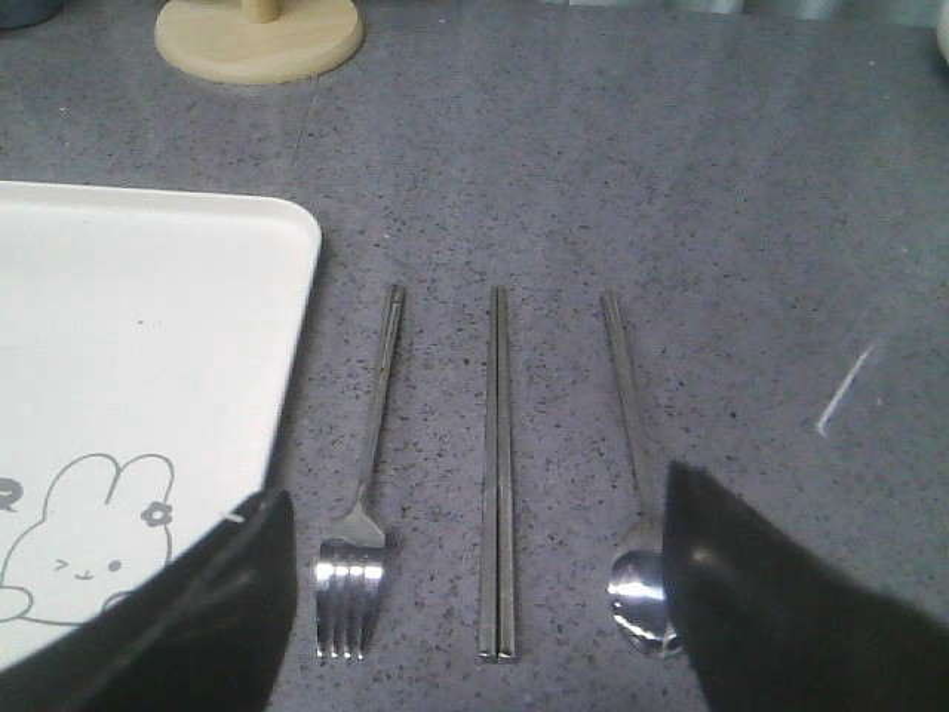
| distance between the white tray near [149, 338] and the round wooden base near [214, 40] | 11 inches |
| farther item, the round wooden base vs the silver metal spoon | the round wooden base |
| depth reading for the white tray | 14 inches |
